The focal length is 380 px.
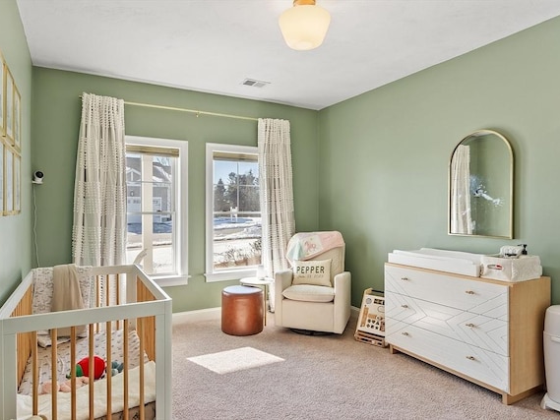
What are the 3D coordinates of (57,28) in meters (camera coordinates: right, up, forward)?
(-1.61, 1.31, 2.69)

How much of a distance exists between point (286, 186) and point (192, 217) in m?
1.20

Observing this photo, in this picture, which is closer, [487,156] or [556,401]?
[556,401]

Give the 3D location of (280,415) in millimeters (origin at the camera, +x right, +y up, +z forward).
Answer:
(4, -1258, 2324)

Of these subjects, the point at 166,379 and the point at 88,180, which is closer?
the point at 166,379

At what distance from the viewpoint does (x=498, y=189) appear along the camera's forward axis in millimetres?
3004

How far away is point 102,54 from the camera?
3.16 metres

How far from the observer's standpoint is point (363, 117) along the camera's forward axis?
14.2 ft

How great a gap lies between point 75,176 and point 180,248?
1.26m

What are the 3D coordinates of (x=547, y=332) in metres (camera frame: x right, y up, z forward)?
(1.70, -0.79, 2.48)

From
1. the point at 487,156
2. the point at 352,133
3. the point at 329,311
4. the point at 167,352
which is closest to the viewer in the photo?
the point at 167,352

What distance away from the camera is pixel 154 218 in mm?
4021

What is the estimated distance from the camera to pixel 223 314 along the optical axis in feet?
12.4

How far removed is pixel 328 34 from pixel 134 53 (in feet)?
5.27

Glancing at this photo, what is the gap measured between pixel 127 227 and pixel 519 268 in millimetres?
3356

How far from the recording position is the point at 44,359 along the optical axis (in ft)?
6.88

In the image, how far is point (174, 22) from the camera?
2.62 m

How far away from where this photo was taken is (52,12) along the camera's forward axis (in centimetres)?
247

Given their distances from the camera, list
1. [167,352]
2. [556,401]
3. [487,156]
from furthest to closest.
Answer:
1. [487,156]
2. [556,401]
3. [167,352]

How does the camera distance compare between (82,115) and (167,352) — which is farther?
(82,115)

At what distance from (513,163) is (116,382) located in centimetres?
300

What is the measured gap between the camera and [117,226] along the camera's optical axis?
11.8 feet

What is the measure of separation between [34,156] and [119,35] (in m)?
1.43
